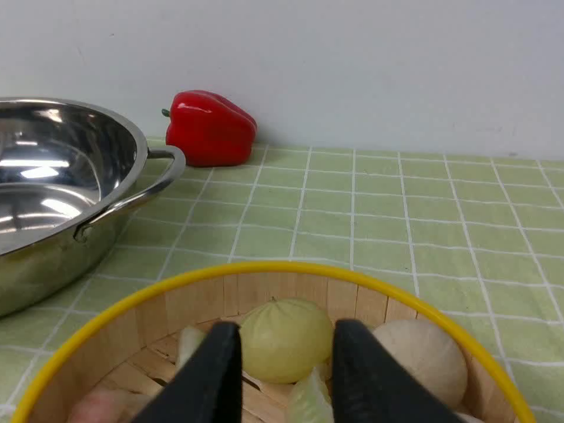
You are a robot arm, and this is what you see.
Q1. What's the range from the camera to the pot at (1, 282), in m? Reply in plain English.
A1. The z-distance from the camera to the pot at (1, 282) is 0.285 m.

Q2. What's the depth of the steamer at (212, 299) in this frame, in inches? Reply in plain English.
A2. The steamer at (212, 299) has a depth from the camera of 11.1 in.

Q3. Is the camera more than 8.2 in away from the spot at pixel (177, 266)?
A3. yes

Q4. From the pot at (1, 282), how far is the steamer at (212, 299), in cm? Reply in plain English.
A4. Measured point to point, the pot at (1, 282) and the steamer at (212, 299) are 11.6 cm apart.

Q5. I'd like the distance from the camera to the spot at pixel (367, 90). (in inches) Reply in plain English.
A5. Seen from the camera, the spot at pixel (367, 90) lies at a depth of 19.5 in.

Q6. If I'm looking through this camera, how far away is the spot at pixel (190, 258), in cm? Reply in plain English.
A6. The range from the camera to the spot at pixel (190, 258) is 36.5 cm.

